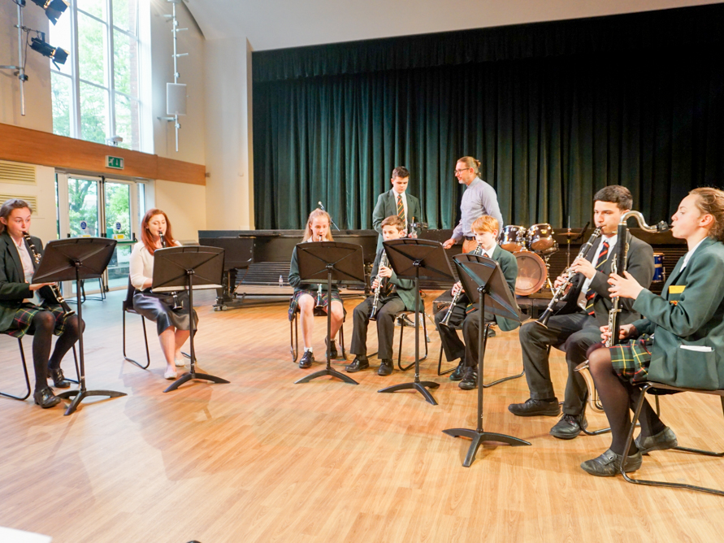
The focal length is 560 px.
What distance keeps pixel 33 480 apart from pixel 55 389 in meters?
1.36

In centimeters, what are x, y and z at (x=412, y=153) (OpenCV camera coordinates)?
(94, -221, 1046)

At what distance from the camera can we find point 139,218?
31.5 feet

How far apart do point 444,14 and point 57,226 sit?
6.69 m

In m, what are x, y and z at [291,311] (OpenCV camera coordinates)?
(-0.54, 0.31, 4.32)

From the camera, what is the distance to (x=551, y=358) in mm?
4564

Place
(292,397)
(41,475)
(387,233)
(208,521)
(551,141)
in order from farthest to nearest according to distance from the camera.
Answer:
1. (551,141)
2. (387,233)
3. (292,397)
4. (41,475)
5. (208,521)

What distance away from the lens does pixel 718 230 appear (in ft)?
7.15

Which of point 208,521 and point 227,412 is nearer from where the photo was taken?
point 208,521

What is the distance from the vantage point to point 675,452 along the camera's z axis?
2.65 metres

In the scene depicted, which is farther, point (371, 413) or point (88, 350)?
point (88, 350)

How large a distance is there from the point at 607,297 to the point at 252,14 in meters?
8.93

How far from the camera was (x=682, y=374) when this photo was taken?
2.15 meters

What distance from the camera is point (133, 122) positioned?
31.1ft

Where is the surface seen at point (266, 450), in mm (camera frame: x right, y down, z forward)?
(-465, 869, 2715)

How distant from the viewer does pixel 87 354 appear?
15.2ft

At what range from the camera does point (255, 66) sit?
34.7ft

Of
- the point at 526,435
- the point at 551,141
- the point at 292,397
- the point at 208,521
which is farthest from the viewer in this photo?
the point at 551,141

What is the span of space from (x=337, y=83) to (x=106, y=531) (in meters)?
9.82

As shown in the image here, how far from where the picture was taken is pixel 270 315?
262 inches

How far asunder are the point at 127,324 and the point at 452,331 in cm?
376

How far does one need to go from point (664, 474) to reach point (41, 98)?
8.33m

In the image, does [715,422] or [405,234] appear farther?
[405,234]
